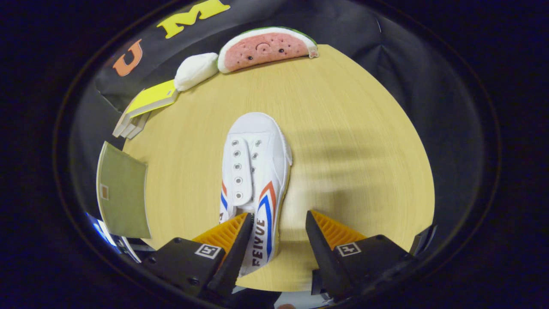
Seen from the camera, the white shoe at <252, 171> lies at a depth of 0.151 m.
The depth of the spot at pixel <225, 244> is 0.080 m.
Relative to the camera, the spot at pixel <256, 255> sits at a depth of 0.108 m.
